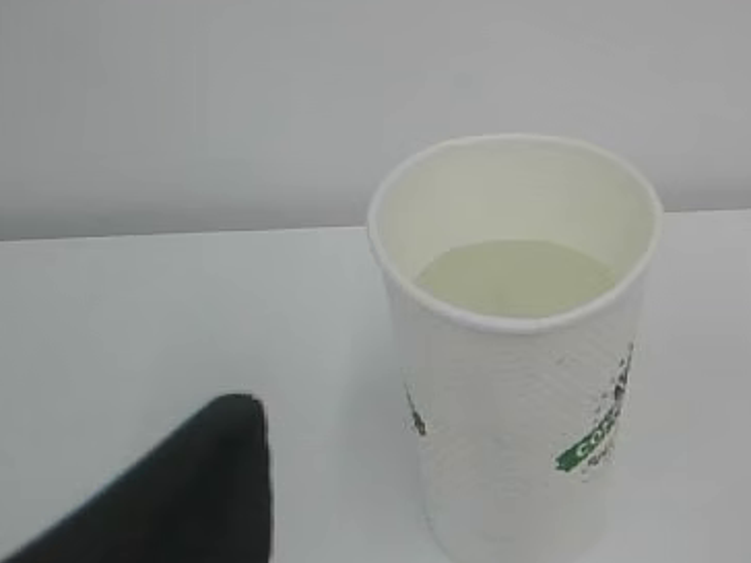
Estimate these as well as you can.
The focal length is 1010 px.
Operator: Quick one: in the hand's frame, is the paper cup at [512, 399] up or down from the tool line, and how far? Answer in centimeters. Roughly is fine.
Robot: down 6
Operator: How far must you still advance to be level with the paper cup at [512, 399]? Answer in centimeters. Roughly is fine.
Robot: 12
